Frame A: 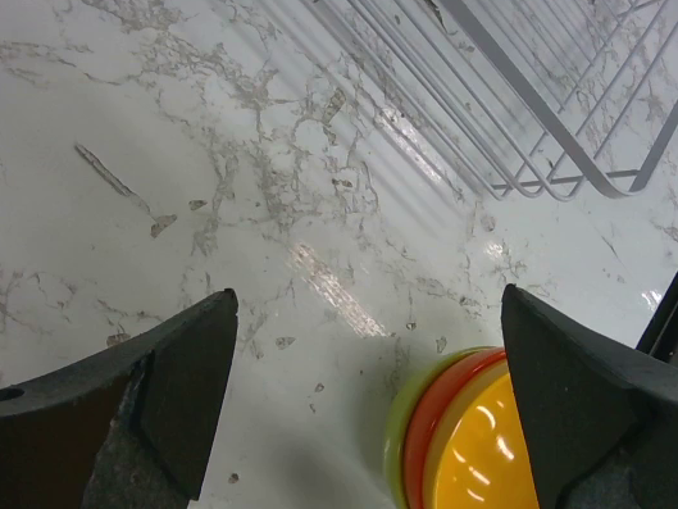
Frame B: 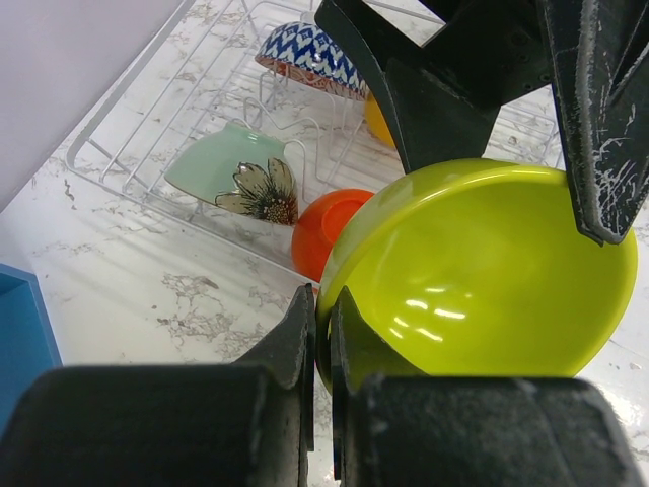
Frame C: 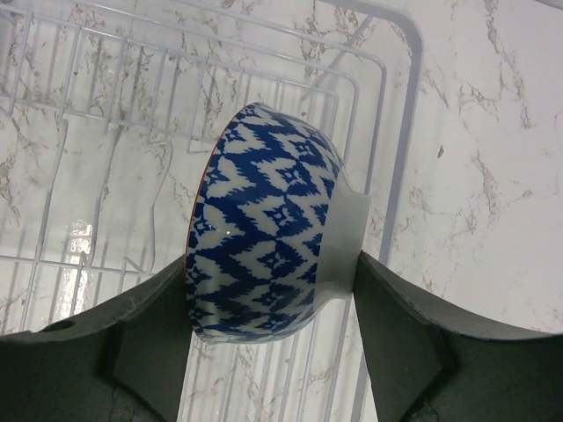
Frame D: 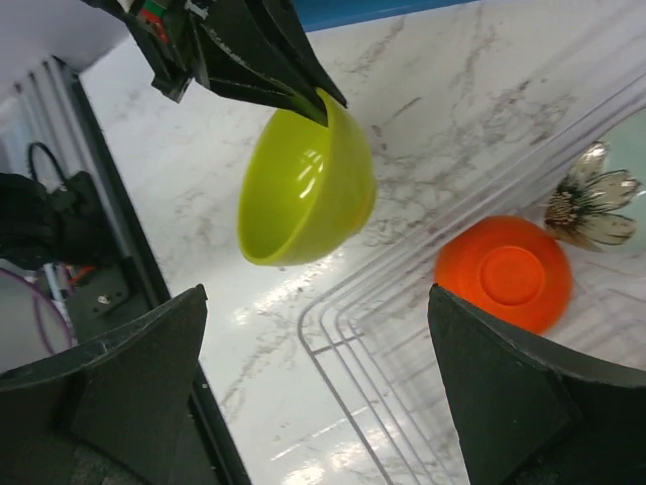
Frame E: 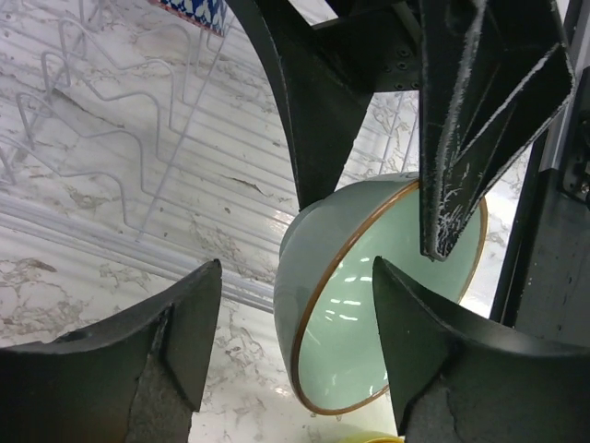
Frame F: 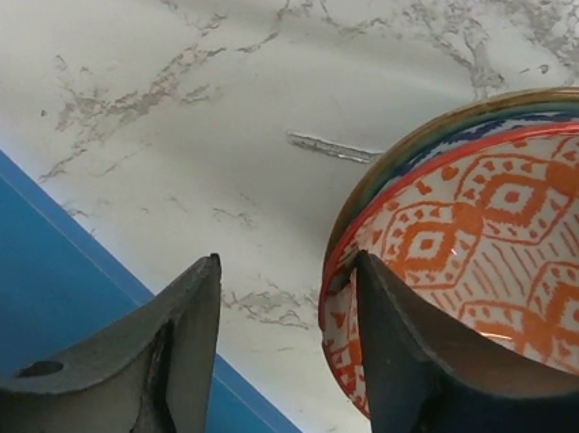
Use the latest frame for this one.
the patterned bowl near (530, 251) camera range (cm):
16.9
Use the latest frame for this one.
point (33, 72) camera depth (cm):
22.8
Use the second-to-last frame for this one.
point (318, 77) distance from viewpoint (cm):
17.4
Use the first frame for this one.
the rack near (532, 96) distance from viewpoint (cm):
23.3
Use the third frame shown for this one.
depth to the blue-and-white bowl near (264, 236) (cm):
11.1
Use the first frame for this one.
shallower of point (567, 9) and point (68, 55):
point (68, 55)
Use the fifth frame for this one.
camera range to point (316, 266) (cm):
12.5
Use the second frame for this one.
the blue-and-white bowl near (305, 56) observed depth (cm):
34.5
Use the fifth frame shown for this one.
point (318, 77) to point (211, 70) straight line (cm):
21.8
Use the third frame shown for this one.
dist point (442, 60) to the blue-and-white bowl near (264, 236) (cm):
31.5
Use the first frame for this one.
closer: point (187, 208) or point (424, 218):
point (187, 208)
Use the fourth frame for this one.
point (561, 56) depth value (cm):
39.0
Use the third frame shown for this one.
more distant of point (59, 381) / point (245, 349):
point (245, 349)
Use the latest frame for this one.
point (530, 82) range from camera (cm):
18.3
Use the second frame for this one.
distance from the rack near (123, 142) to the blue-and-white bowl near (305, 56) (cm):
26.5
